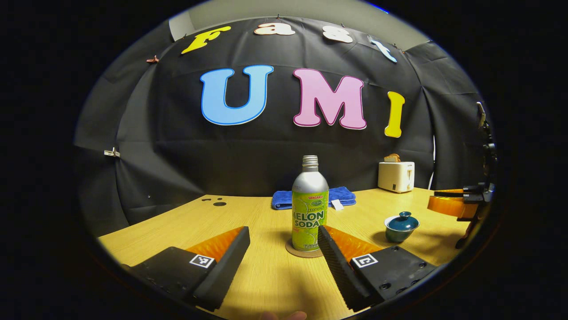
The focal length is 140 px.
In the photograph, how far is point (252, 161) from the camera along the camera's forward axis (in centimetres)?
58.5

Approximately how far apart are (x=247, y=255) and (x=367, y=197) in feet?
1.86

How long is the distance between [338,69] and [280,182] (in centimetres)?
70.2

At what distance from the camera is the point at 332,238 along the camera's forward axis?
11.1 centimetres

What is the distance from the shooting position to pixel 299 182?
0.736 ft

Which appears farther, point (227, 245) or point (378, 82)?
point (378, 82)

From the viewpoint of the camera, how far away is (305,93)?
534 mm

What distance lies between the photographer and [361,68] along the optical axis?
0.54 metres

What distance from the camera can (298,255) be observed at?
0.21 m

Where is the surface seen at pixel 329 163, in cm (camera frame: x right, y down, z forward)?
(20.8, 0.4, 61.5)

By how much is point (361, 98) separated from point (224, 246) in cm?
78.0

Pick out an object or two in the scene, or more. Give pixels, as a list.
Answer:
- water bottle [309,203]
- worktop [266,275]

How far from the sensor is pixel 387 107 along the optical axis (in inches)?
22.85

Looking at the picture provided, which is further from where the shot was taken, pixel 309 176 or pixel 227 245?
pixel 309 176

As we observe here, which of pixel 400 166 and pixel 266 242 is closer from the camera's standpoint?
pixel 266 242

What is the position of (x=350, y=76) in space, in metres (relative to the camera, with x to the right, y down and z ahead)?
(0.340, -0.498, 0.538)

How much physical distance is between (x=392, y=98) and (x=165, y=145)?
1.25 metres

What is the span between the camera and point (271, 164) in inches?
23.44
